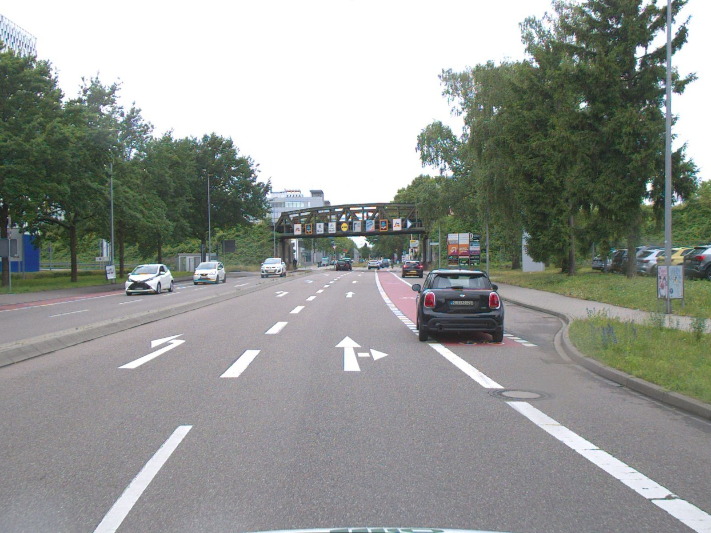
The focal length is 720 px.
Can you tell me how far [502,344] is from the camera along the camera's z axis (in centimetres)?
1370

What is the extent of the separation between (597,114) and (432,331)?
18486 mm

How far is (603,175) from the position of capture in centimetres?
2808

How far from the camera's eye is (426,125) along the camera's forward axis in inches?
2718

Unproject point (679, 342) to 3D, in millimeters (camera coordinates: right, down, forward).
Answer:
(5557, 1241, 12369)

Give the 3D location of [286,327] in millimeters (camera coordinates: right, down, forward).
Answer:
(-1599, 1345, 16543)

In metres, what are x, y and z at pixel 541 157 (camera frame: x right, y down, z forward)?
(9.34, -5.26, 36.15)

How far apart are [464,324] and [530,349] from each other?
1322mm

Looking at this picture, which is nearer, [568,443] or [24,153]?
[568,443]

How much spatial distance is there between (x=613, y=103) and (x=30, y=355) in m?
23.9

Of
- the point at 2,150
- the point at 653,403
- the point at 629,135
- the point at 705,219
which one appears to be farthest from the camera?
the point at 705,219

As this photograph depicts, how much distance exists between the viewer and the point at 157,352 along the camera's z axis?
39.1 ft

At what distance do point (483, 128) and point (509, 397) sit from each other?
122 feet

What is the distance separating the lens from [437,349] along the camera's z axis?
12.8m

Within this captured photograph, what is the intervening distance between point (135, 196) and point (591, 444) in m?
50.3

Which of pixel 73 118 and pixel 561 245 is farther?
pixel 73 118

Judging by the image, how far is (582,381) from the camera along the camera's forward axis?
9.61 metres

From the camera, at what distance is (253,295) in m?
30.3

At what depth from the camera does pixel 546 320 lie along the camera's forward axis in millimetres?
19340

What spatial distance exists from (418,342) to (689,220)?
217 feet

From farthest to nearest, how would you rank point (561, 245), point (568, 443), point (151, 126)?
point (151, 126) > point (561, 245) > point (568, 443)

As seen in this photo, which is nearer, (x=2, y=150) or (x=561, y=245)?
(x=561, y=245)

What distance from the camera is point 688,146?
1085 inches
